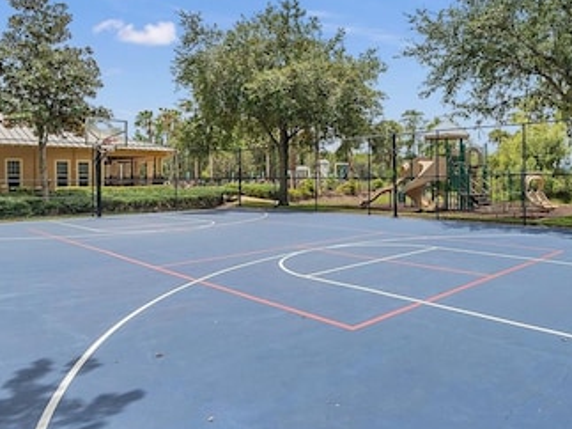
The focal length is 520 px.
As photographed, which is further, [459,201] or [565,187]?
[565,187]

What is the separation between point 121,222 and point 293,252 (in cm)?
1027

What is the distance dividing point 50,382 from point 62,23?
23.7 m

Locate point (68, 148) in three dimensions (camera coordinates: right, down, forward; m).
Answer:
(-12.32, -3.97, 31.49)

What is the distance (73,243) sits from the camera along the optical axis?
1373cm

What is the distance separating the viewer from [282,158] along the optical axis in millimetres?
25100

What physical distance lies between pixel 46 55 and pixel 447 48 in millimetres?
17187

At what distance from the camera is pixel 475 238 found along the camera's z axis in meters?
12.9

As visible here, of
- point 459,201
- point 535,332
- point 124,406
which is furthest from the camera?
point 459,201

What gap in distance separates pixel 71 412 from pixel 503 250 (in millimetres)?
9135

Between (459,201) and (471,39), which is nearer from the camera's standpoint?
(471,39)

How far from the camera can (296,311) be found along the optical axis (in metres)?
6.54

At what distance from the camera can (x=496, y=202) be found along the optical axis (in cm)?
2277

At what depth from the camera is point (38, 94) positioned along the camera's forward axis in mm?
23140

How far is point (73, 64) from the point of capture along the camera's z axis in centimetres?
2344

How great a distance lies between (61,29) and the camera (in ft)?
80.4

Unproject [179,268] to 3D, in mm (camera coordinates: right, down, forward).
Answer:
(-1861, 945, 9836)

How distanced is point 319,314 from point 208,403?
2464mm

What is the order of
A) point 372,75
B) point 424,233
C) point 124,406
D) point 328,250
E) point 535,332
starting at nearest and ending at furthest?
point 124,406, point 535,332, point 328,250, point 424,233, point 372,75

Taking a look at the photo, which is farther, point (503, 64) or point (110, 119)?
point (110, 119)

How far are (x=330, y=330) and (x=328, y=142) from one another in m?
19.2

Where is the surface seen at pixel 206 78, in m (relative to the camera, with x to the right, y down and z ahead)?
(-3.36, -5.97, 22.75)

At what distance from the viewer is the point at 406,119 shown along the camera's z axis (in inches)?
2029
